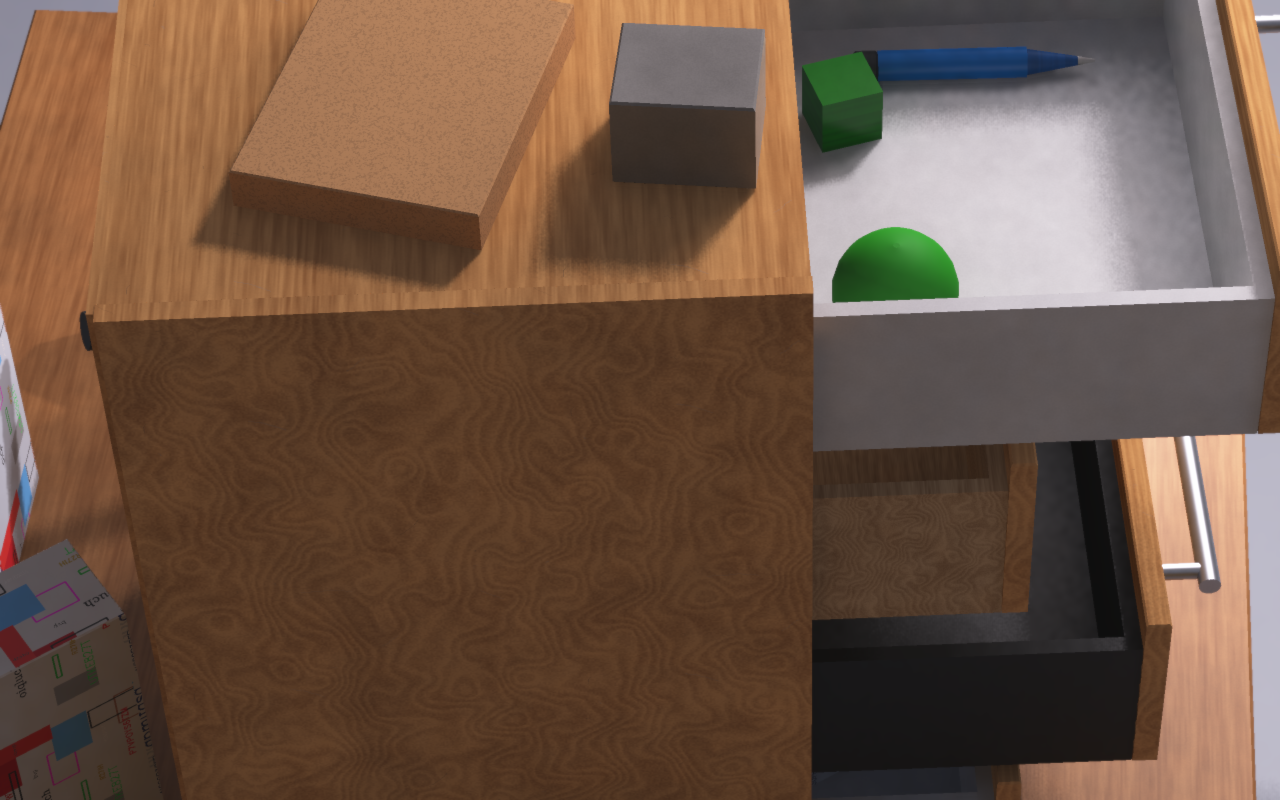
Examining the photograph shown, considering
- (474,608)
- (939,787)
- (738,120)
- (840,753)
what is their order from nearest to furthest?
(738,120)
(474,608)
(840,753)
(939,787)

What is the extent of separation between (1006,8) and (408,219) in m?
0.39

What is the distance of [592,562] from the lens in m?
1.66

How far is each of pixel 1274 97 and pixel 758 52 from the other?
1952 mm

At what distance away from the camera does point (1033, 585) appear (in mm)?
1879

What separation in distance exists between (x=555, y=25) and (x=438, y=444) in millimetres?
191

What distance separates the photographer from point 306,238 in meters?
1.57

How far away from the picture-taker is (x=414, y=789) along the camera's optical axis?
5.840 feet

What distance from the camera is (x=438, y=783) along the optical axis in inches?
69.96

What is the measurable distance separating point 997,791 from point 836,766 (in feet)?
0.27

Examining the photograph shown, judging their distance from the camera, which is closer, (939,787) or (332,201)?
(332,201)

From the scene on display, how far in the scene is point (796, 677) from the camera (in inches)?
67.94

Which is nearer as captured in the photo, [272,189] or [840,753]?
[272,189]

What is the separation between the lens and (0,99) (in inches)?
137.82

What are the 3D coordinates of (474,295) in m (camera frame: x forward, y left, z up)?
(1.547, 0.069, 0.043)

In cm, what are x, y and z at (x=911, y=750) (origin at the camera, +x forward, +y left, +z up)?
(179.6, -13.1, -16.9)

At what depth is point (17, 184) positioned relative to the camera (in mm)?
2292
